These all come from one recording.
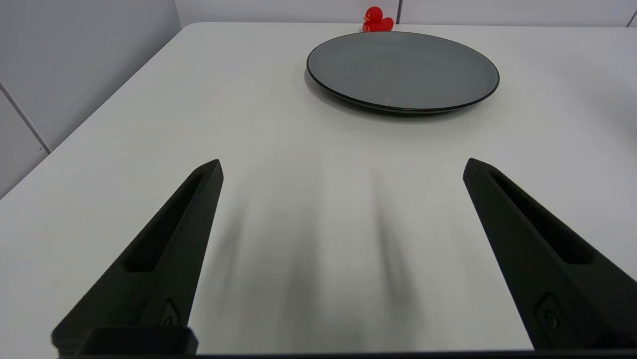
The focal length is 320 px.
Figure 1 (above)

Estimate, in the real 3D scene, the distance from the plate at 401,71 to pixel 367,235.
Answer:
approx. 27.0 cm
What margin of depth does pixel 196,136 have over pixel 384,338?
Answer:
approx. 14.0 cm
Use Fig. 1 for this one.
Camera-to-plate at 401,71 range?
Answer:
approx. 41.4 cm
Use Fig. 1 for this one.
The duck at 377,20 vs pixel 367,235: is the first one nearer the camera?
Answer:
nope
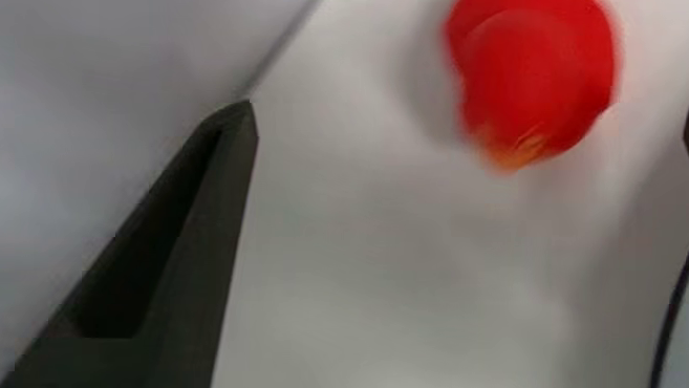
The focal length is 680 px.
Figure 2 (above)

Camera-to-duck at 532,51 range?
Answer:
approx. 13.6 cm
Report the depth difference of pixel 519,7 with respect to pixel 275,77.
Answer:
approx. -6.4 cm
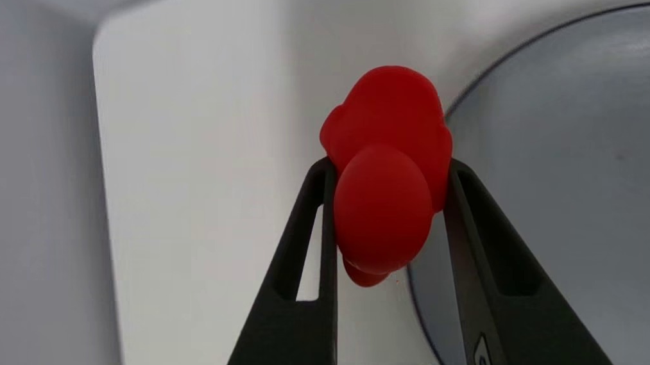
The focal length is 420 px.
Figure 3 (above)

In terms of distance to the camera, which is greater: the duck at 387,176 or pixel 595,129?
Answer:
pixel 595,129
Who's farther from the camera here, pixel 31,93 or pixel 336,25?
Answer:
pixel 31,93
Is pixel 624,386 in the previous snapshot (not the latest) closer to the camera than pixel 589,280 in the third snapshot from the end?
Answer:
nope
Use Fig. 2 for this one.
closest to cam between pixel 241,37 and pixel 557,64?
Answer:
pixel 557,64
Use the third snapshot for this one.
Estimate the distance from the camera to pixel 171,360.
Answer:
approx. 30.3 cm
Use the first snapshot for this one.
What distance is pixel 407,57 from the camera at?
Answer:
approx. 44.2 cm
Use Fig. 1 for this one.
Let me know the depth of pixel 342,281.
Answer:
approx. 20.2 cm
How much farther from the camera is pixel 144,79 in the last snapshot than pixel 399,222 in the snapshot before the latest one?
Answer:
13.9 cm
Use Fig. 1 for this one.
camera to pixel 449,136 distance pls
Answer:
approx. 31.9 cm
